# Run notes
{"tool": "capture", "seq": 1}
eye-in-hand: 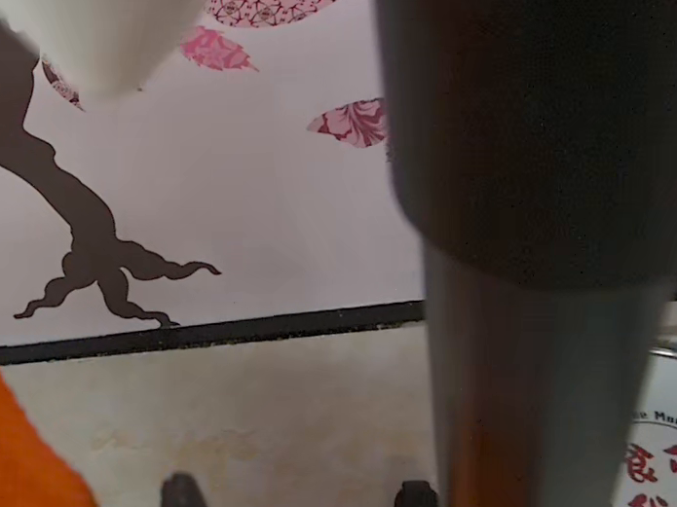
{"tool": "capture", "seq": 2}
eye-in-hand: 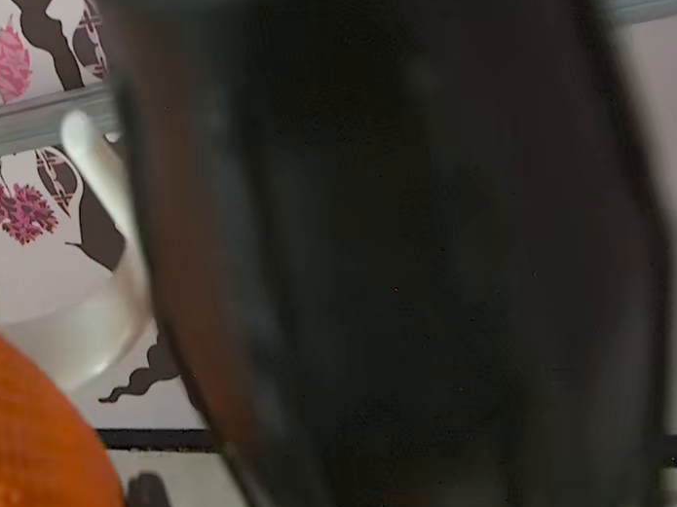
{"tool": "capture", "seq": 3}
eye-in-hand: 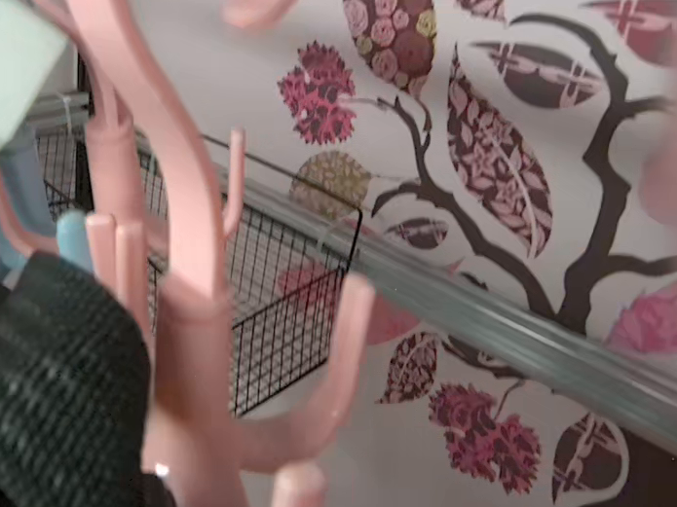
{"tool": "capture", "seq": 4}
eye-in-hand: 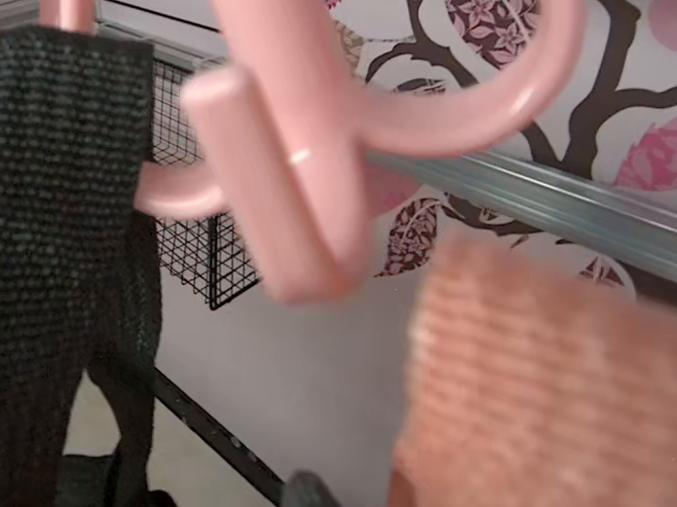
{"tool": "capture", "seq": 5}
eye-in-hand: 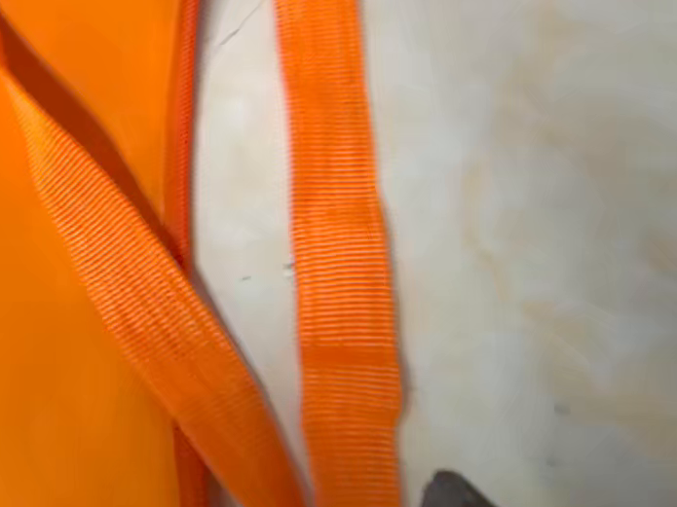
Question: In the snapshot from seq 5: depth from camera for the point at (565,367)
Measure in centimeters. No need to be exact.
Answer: 20

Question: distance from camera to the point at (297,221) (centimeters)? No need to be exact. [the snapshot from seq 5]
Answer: 20

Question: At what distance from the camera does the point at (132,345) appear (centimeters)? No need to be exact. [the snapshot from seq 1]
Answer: 74

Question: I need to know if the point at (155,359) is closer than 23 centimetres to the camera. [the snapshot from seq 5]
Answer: yes

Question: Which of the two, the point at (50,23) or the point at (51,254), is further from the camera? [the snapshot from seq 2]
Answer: point at (51,254)

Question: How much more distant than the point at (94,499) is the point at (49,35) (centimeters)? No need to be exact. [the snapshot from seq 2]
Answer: 39

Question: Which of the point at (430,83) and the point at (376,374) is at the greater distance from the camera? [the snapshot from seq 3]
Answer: point at (376,374)

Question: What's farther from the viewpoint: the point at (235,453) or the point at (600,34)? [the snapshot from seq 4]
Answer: point at (235,453)

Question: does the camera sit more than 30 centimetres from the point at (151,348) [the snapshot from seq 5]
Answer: no

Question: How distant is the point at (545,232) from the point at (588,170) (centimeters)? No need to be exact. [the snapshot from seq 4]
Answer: 5

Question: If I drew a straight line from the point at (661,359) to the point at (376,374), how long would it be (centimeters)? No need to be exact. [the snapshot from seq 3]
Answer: 22

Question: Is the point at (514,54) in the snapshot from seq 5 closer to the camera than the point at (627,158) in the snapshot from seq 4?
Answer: yes

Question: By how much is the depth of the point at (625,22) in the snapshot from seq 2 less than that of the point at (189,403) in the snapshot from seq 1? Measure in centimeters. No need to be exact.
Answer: 19

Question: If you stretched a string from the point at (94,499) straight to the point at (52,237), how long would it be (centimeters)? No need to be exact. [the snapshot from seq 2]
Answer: 60

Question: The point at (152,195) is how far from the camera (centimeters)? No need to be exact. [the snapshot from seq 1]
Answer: 63

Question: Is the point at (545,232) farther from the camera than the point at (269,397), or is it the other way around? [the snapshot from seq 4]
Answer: point at (269,397)

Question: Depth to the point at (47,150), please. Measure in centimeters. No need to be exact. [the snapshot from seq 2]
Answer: 55

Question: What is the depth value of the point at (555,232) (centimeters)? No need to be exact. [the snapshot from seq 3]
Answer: 52

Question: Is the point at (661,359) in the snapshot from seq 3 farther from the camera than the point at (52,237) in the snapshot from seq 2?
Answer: no

